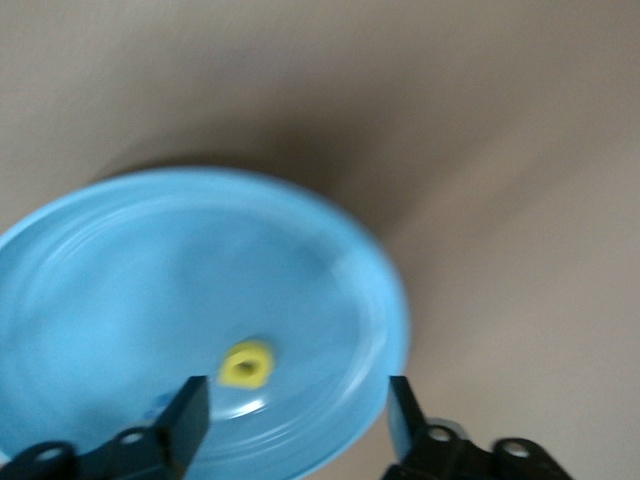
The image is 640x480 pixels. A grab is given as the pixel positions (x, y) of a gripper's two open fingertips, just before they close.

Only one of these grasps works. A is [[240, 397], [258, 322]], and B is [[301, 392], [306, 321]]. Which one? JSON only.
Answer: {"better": "A", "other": "misses"}

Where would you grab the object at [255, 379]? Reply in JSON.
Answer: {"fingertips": [[245, 330], [247, 392]]}

